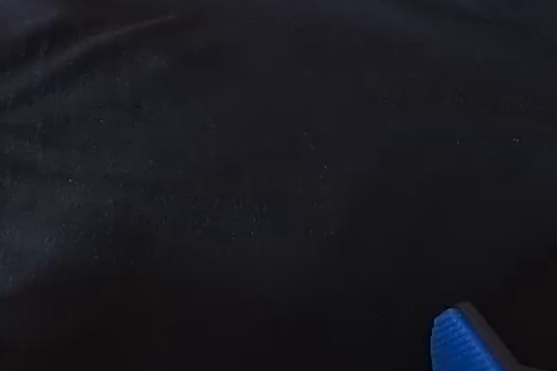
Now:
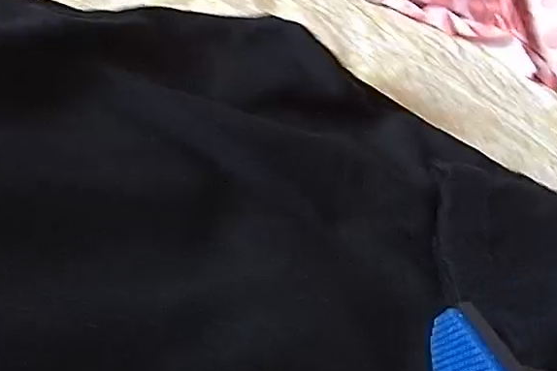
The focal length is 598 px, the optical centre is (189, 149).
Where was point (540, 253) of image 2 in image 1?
[212, 72]
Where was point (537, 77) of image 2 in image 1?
out of view
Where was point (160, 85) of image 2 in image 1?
out of view
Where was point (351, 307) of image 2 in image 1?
out of view
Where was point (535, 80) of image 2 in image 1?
out of view
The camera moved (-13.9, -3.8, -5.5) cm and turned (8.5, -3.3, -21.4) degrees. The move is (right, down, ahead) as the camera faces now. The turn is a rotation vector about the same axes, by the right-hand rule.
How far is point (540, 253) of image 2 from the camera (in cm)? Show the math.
Match in image 1: (212, 72)
Lens distortion: too large to triangulate
Depth by eye ≈ 23.5 cm
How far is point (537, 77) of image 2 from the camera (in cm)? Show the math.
Match in image 1: out of view, so can't triangulate
Depth by eye ≈ 47.8 cm
